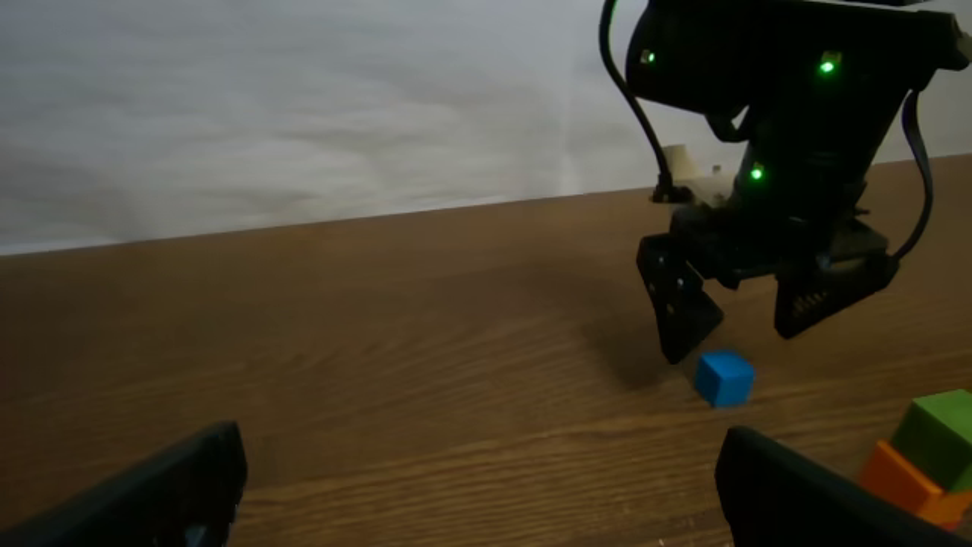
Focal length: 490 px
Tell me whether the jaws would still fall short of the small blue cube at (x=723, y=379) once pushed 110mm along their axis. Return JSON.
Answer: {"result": true}
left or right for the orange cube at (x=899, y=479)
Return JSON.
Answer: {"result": "right"}
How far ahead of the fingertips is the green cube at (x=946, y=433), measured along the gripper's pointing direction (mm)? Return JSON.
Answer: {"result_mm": 95}
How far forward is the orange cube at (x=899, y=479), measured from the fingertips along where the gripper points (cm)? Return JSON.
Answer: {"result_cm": 10.0}
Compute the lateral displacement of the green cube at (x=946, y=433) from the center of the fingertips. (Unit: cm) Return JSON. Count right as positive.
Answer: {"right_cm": 19.2}
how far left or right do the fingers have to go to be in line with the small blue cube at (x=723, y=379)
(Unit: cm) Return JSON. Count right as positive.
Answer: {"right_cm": 15.2}
